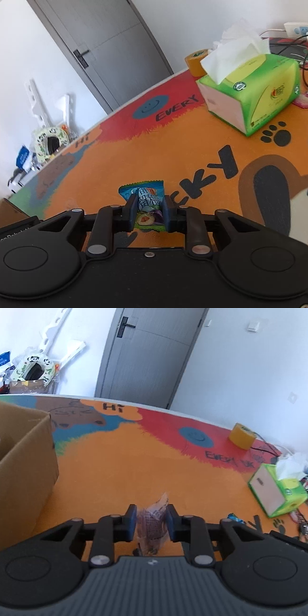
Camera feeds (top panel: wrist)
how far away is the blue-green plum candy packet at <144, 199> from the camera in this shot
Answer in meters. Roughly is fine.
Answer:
Approx. 0.13 meters
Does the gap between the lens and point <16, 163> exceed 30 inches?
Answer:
Yes
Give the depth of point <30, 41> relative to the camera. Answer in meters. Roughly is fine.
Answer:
Approx. 1.19 meters
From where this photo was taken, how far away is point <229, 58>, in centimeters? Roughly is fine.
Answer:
Approx. 19 centimeters
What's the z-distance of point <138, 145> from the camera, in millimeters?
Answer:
Approx. 304 millimeters
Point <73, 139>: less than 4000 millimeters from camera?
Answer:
Yes
